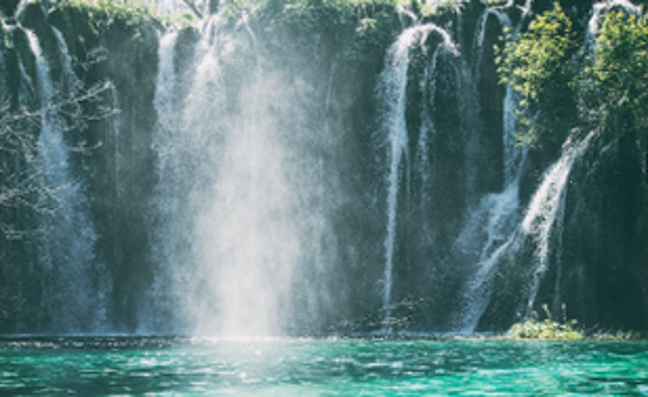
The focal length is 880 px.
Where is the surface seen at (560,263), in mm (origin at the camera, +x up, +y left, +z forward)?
(-1485, -5357, 19986)

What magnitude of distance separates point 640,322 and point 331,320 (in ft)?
26.8

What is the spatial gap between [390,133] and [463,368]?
16.3m

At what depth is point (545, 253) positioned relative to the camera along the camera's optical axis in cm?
2031

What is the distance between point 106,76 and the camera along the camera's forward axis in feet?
81.4

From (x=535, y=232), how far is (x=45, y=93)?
43.2ft

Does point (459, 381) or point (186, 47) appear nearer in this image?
point (459, 381)

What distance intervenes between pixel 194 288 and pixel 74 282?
10.4ft

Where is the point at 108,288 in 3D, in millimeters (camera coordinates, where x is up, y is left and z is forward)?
(-2436, 5793, 23530)

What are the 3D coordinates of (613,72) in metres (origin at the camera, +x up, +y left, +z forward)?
(2.95, -6.80, 20.98)

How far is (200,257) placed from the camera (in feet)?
79.6

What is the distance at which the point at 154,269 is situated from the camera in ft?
78.9

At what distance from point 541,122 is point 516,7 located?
4970 mm

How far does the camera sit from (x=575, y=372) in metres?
8.50

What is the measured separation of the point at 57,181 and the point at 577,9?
15413 millimetres

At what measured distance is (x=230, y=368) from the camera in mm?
9063

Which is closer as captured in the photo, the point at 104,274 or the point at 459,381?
the point at 459,381

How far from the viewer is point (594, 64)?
21.7 meters

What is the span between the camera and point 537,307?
65.4ft

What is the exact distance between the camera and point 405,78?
24.9 metres
